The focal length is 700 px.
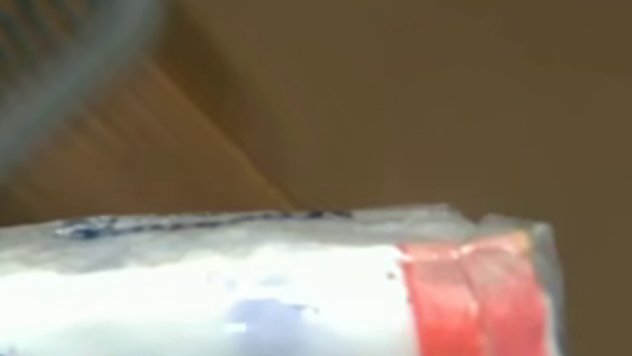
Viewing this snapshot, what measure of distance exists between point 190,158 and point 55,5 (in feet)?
0.99

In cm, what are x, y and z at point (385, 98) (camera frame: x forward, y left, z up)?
(56.6, -5.2, 6.1)

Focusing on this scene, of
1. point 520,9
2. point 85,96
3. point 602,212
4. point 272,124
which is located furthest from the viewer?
point 272,124

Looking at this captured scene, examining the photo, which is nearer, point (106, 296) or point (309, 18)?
point (106, 296)

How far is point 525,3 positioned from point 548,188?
0.14m

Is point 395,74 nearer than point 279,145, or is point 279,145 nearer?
point 395,74

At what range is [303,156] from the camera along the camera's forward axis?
64.5 cm

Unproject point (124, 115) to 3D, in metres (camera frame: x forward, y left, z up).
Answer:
(0.620, 0.172, 0.055)

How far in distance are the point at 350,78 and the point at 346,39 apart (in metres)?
0.03

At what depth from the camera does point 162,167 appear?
2.040ft

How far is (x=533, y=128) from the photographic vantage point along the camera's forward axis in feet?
1.71

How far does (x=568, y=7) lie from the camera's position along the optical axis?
461 mm

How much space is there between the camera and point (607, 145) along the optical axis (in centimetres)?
50.0

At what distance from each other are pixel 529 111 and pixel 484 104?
0.105 ft

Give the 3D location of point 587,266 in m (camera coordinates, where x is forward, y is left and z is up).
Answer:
(0.566, -0.212, -0.071)

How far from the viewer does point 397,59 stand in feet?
1.77

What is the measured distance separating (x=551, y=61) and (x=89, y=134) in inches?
14.35

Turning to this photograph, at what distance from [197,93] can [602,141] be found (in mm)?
351

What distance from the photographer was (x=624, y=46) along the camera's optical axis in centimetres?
45.9

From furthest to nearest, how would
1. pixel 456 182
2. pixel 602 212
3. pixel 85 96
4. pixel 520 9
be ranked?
pixel 456 182 → pixel 602 212 → pixel 520 9 → pixel 85 96

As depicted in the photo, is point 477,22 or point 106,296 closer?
point 106,296

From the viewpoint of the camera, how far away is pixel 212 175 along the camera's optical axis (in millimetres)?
648

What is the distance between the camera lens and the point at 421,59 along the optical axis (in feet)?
1.74
